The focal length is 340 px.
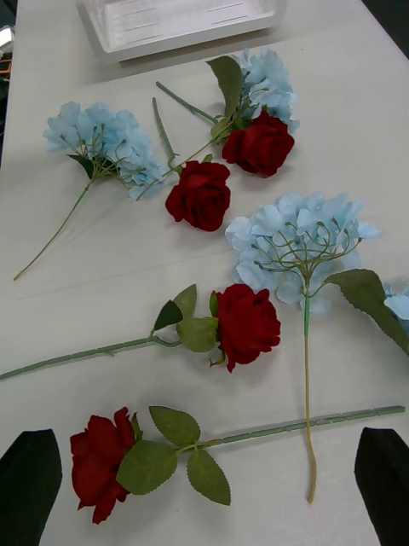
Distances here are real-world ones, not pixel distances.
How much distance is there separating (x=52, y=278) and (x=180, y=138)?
0.988ft

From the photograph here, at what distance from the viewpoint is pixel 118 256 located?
466mm

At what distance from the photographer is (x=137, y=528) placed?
1.070 feet

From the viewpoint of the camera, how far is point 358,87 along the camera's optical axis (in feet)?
1.822

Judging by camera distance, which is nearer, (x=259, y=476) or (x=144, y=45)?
(x=259, y=476)

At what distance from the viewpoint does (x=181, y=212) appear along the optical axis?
1.445ft

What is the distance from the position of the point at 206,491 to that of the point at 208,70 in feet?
2.173

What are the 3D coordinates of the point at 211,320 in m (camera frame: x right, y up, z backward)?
(0.012, -0.049, -0.355)

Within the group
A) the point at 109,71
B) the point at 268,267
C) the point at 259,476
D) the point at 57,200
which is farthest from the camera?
the point at 109,71

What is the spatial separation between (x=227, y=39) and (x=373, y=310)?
23.61 inches

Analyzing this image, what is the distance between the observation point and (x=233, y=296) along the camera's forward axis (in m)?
0.371

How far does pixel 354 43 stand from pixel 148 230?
20.63 inches

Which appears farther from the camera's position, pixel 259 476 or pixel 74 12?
pixel 74 12

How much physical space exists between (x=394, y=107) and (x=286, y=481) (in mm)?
557

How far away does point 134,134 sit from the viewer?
1.504 ft

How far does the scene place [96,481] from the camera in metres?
0.293

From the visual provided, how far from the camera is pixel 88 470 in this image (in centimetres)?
29.7

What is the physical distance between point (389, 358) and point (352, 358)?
40 millimetres

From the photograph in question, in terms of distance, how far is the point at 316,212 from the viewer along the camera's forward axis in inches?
14.75

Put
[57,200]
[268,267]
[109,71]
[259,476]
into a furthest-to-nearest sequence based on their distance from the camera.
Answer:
[109,71], [57,200], [268,267], [259,476]

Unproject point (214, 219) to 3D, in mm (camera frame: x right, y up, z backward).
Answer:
(18, 71, -436)

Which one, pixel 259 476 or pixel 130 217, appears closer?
pixel 259 476

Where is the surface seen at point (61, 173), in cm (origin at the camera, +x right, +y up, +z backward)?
(-22.9, 16.7, -55.2)
